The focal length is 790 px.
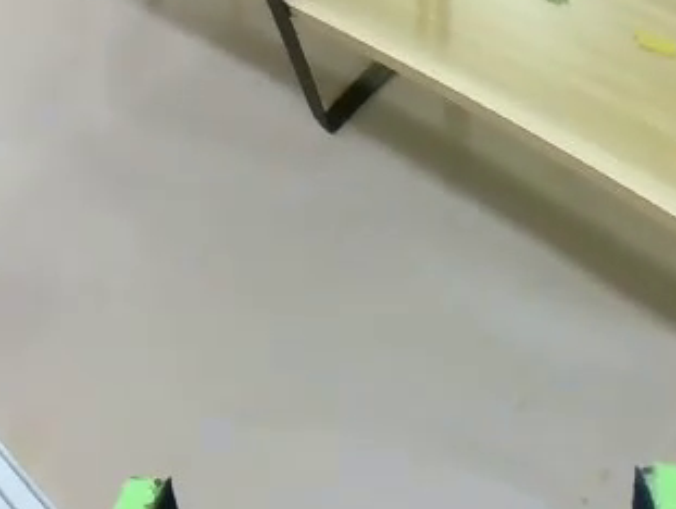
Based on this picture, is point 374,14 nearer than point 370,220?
Yes

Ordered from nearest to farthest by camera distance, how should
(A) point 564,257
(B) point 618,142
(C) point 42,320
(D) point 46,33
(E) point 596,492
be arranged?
(B) point 618,142
(E) point 596,492
(A) point 564,257
(C) point 42,320
(D) point 46,33

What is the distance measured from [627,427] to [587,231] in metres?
0.16

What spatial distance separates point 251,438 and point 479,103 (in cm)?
29.5

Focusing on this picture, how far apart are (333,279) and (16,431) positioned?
0.990 ft

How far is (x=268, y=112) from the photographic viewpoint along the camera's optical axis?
2.356 ft

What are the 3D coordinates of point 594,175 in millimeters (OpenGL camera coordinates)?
(152, 48, -448)

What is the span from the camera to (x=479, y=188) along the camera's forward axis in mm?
634

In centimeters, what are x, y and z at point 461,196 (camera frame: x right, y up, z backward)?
(10.1, 4.7, -63.3)

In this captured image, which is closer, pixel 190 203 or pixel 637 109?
pixel 637 109

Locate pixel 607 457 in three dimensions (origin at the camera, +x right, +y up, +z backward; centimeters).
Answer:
(18.7, -14.1, -51.1)

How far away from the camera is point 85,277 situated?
678 mm

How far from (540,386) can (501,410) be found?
1.33 inches

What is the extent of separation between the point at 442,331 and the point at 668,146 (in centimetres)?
22.5

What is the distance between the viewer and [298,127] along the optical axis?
70.2 cm

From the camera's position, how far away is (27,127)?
78.6 cm

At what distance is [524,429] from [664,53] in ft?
0.91

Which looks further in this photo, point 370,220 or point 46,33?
point 46,33

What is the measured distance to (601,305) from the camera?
56.5cm

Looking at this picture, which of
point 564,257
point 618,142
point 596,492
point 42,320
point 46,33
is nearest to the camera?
point 618,142

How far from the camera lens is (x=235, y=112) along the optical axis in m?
0.73

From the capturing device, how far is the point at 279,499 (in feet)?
1.81

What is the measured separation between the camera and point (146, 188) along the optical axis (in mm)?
708
